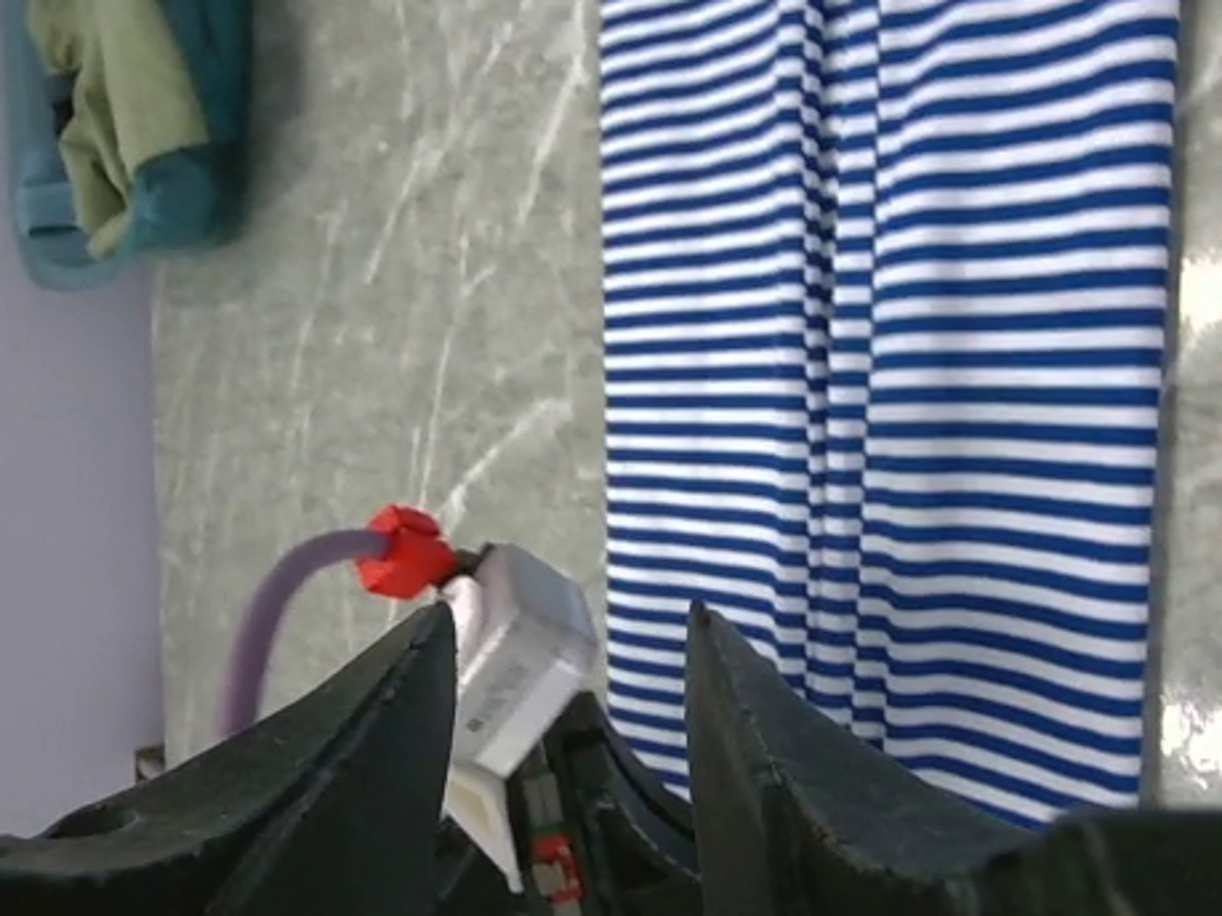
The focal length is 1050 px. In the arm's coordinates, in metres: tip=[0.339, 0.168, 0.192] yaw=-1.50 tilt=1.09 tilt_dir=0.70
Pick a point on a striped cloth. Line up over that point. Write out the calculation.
Striped cloth: pixel (887, 78)
Where the gripper would land: (1109, 538)
Gap right in the picture: about -0.064 m
Gap up in the picture: about 0.128 m
Picture right, in the arm's axes = (cos(yaw), sin(yaw)) = (cos(-1.50), sin(-1.50)) = (0.071, -0.997)
Picture up, in the arm's axes = (-sin(yaw), cos(yaw)) = (0.997, 0.071)
Move = gap right * picture right + gap up * picture up = -0.064 * (0.071, -0.997) + 0.128 * (0.997, 0.071) = (0.123, 0.073) m
Target = tip + move = (0.339, 0.168) + (0.123, 0.073) = (0.462, 0.241) m
Distance to move = sqrt(0.123^2 + 0.073^2) = 0.143 m
Lined up to begin with (within 0.02 m)? 0.143 >= 0.02, so no
